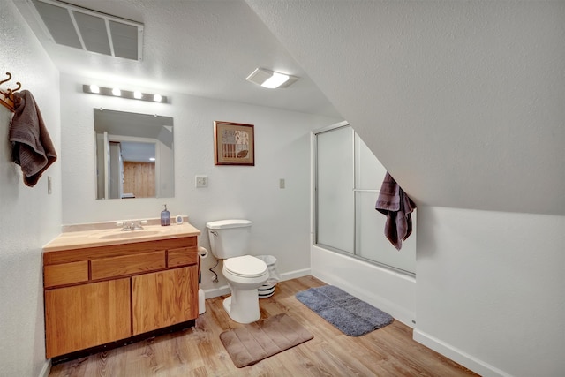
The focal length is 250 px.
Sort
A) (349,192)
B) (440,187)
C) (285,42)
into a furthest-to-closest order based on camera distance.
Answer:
(349,192) → (440,187) → (285,42)

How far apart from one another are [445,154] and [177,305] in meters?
2.14

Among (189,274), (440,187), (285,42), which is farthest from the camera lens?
(189,274)

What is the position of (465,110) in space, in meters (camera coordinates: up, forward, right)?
(0.34, 1.10, 0.80)

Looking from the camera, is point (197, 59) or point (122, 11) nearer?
point (122, 11)

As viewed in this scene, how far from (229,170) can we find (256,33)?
4.93 ft

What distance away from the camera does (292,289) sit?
287 centimetres

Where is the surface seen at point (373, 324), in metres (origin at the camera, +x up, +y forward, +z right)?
(-1.14, 2.10, 0.76)

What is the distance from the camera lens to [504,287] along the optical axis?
1472 mm

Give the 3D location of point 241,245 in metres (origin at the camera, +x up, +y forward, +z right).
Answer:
(-0.58, 2.58, -0.42)

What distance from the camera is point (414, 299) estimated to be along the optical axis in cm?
207

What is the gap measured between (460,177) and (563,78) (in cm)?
68

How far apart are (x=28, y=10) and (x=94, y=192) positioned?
4.34ft

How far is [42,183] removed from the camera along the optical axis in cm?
162

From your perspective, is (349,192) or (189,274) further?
(349,192)

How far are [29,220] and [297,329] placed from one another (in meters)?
1.94

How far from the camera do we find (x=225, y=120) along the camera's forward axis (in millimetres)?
2721

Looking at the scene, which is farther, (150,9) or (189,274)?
(189,274)

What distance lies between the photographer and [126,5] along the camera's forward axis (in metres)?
1.29

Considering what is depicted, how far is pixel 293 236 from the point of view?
3.19 metres

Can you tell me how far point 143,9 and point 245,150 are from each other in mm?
1632

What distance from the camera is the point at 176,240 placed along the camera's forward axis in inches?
79.0

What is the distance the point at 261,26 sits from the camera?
4.78 feet
